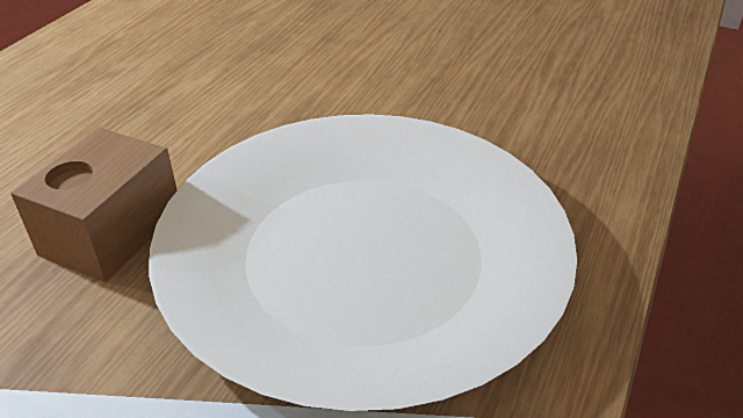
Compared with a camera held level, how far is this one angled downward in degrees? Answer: 41
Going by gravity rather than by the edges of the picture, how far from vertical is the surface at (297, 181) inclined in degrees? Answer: 73
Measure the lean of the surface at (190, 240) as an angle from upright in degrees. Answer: 66
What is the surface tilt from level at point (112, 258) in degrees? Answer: 90
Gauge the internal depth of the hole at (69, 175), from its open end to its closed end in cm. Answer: 0.7
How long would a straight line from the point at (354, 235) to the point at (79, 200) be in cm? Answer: 17.5
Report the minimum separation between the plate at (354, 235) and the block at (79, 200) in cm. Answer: 0.7
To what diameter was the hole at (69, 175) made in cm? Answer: 2.9
